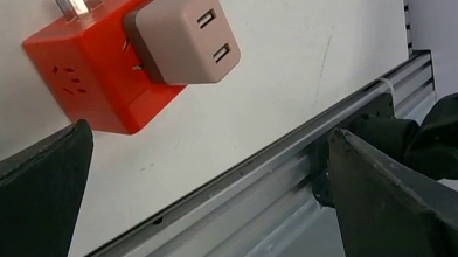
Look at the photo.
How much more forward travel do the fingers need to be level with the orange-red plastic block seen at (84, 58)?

6 cm

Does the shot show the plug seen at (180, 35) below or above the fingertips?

above

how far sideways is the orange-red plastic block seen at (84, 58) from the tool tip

left by 6 cm

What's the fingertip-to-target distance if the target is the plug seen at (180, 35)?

7 cm

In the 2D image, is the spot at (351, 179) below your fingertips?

yes

